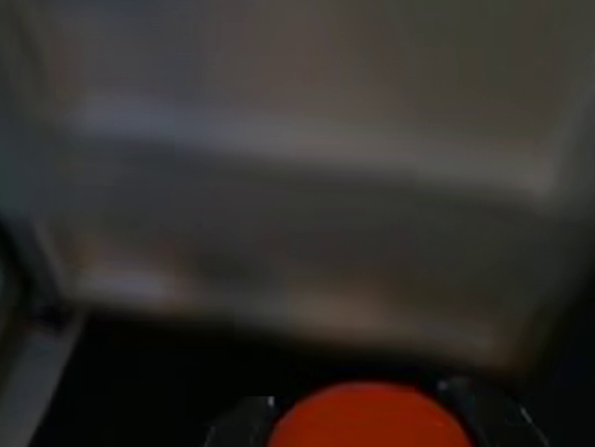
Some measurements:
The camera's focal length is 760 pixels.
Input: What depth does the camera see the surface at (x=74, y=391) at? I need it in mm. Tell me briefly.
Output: The depth of the surface at (x=74, y=391) is 473 millimetres.
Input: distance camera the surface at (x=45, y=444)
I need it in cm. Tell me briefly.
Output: Measured from the camera, the surface at (x=45, y=444) is 45.2 centimetres away.
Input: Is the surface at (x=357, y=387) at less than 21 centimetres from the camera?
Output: Yes
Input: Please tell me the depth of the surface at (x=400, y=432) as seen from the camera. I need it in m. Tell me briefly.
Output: The surface at (x=400, y=432) is at a depth of 0.080 metres.
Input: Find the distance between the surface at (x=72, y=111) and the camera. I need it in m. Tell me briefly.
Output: The camera is separated from the surface at (x=72, y=111) by 0.385 metres.
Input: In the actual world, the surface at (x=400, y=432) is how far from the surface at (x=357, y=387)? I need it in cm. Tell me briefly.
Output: The straight-line distance between the surface at (x=400, y=432) and the surface at (x=357, y=387) is 1.2 centimetres.
